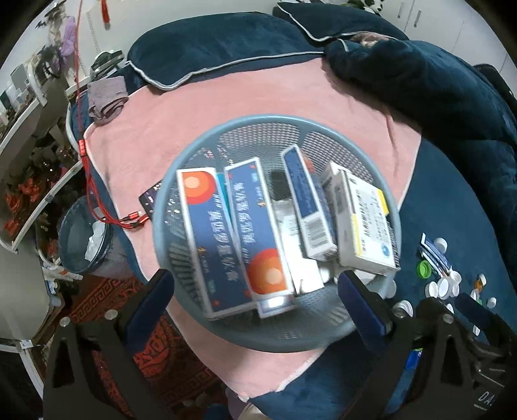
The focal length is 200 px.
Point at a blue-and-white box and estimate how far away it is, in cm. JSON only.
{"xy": [219, 276], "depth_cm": 13.6}
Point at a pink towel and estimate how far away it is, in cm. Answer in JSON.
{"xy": [131, 152], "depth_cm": 26.8}
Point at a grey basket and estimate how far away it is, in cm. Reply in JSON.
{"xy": [320, 320], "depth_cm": 15.8}
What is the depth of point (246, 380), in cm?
17.0
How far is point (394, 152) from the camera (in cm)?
32.9
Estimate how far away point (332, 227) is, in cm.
16.4
